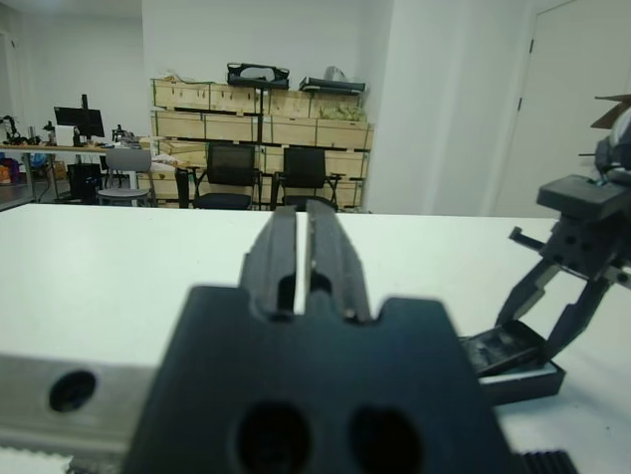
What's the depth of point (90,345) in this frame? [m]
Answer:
The camera is 0.24 m from point (90,345).
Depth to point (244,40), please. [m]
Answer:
3.11 m.
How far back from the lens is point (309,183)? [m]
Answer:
Maybe 2.70 m.
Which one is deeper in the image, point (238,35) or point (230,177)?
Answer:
Point (238,35) is further away.
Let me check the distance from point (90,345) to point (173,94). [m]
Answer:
~3.26 m
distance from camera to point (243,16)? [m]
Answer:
Roughly 3.04 m.
